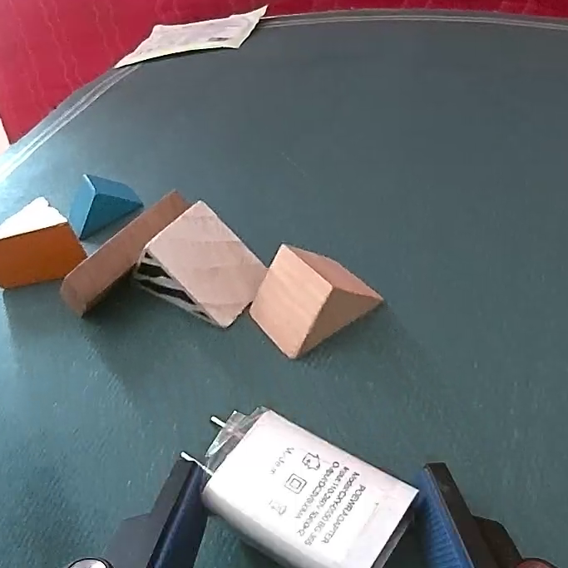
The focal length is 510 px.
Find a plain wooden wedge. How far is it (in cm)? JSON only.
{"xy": [313, 300], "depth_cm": 15.8}
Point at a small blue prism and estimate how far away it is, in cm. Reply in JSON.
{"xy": [103, 202], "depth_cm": 23.2}
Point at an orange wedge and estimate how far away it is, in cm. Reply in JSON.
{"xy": [30, 250], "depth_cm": 20.5}
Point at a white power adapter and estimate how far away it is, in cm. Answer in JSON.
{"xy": [307, 508], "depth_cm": 10.6}
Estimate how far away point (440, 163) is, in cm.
22.5
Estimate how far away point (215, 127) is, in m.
0.292
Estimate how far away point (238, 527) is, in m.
0.109
